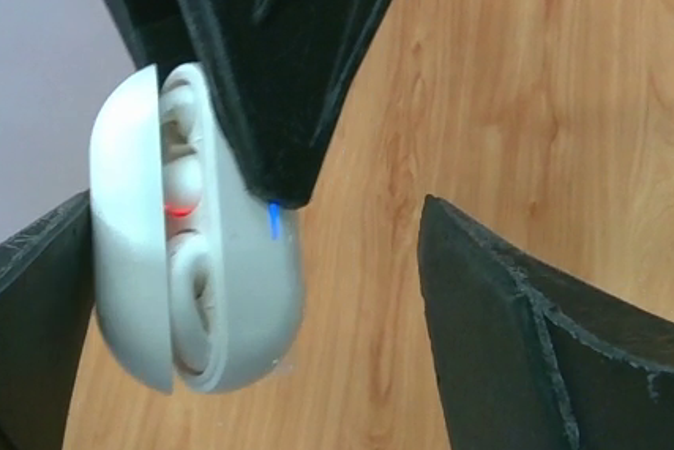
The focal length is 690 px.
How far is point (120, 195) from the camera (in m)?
0.131
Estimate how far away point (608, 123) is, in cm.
46.3
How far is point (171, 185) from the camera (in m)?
0.134
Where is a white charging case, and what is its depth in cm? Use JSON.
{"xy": [201, 281], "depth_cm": 13.2}
